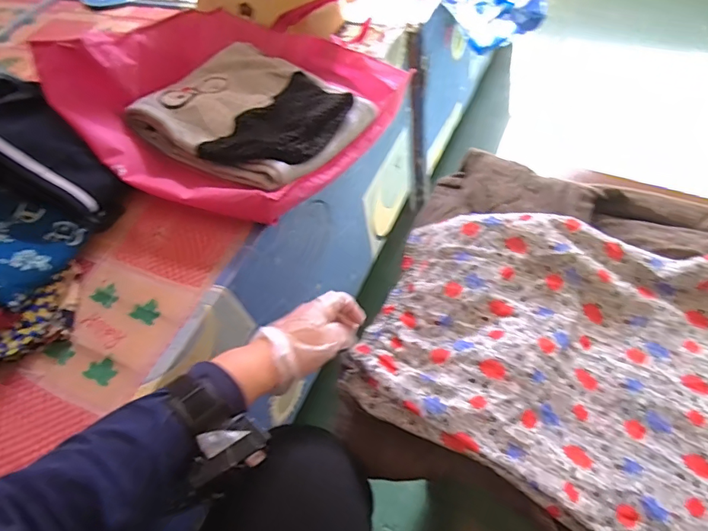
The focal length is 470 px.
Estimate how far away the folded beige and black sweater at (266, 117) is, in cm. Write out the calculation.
Edge pixels: (124, 119), (377, 111)
True span: about 38.6 cm
Span in pixels = sqrt((377 - 124)^2 + (119 - 111)^2) = 253 px
Depth = focal length * true span / span in pixels = 470 * 38.6 / 253 = 71.7 cm
